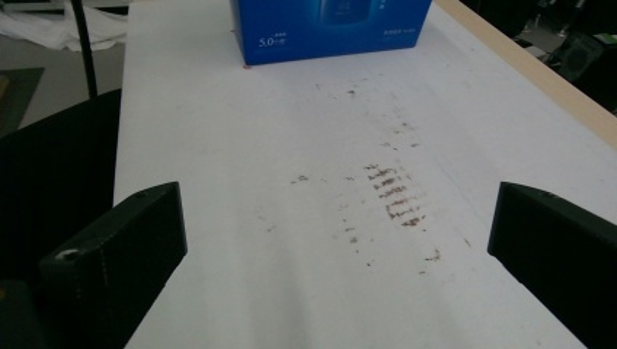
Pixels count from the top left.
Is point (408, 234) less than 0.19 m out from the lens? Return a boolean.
false
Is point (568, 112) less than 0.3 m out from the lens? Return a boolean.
false
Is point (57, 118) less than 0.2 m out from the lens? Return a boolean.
false
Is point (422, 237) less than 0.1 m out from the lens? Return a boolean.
false
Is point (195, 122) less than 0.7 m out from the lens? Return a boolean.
true
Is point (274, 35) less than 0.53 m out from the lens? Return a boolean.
true
